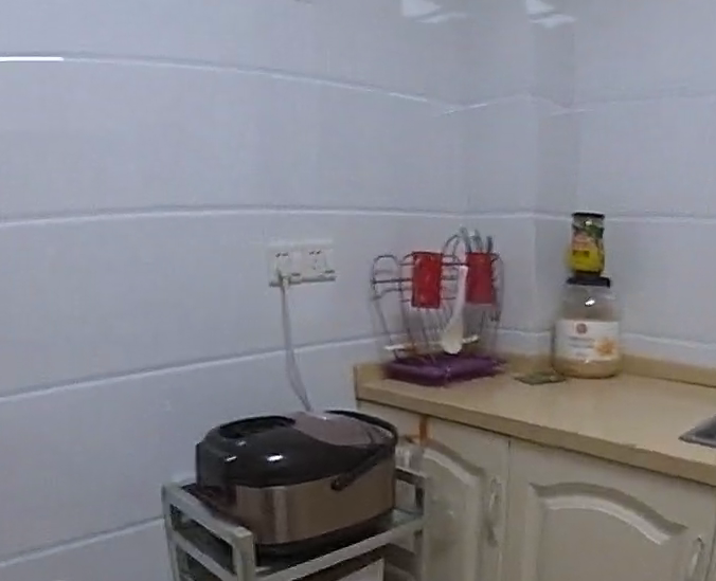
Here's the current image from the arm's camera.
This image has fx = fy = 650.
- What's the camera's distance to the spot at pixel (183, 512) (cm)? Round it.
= 130
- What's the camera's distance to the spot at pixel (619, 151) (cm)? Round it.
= 173
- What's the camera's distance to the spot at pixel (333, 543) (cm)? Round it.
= 125
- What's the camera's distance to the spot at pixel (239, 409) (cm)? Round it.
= 145
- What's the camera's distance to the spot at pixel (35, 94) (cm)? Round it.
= 117
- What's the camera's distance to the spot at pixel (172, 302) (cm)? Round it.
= 135
